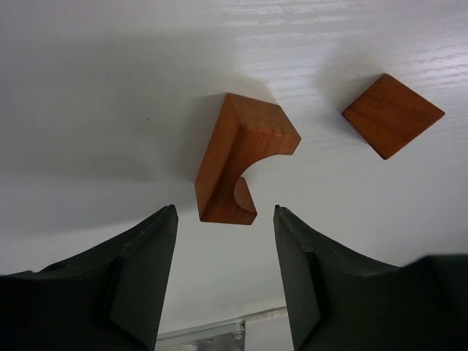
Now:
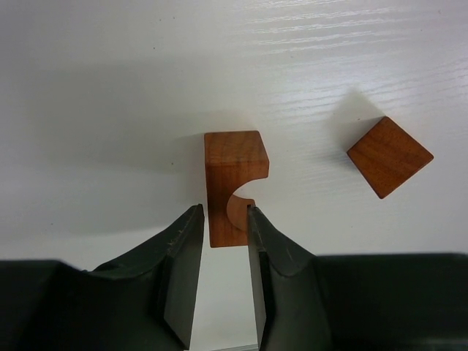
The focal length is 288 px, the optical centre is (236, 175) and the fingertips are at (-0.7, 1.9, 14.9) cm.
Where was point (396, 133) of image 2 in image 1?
[400, 90]
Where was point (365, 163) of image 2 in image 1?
[364, 123]
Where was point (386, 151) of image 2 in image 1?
[388, 110]
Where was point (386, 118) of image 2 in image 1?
[386, 75]
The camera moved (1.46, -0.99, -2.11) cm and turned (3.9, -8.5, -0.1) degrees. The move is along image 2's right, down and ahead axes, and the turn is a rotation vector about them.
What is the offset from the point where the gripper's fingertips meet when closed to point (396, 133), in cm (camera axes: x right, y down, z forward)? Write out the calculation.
In image 1: (400, 90)
Lens distortion: small
Corrected for the turn = (400, 90) rotated by (-3.9, 8.5, 0.1) degrees = (459, 104)
Disparity in x = 459 - 396 = 63 px
Pixels from centre = 459 - 236 = 223 px
Depth = (focal length * move right - pixels from centre * move ahead) / disparity = (288 * 1.46 - 223 * (-2.11)) / 63 = (420.48 - (-470.53)) / 63 = 891.01 / 63 = 14.1 cm
Right of the camera = (x - centre x) * depth / focal length = (396 - 236) * 14.1 / 288 = 7.8 cm
Down from the camera = (y - centre y) * depth / focal length = (133 - 175) * 14.1 / 288 = -2.1 cm
From the fingertips = (right, down, depth) - fingertips = (7.8, -2.1, 14.1) - (-0.7, 1.9, 14.9) = (8.5, -4.0, -0.8) cm
Is that point where the fingertips would close? no
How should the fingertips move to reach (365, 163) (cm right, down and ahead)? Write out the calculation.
In image 1: (364, 123)
Lens distortion: small
Corrected for the turn = (364, 123) rotated by (-3.9, 8.5, 0.1) degrees = (418, 140)
Disparity in x = 418 - 365 = 53 px
Pixels from centre = 418 - 236 = 182 px
Depth = (focal length * move right - pixels from centre * move ahead) / disparity = (288 * 1.46 - 182 * (-2.11)) / 53 = (420.48 - (-384.02)) / 53 = 804.5 / 53 = 15.2 cm
Right of the camera = (x - centre x) * depth / focal length = (365 - 236) * 15.2 / 288 = 6.8 cm
Down from the camera = (y - centre y) * depth / focal length = (163 - 175) * 15.2 / 288 = -0.6 cm
From the fingertips = (right, down, depth) - fingertips = (6.8, -0.6, 15.2) - (-0.7, 1.9, 14.9) = (7.5, -2.5, 0.3) cm
Is that point where the fingertips would close? no
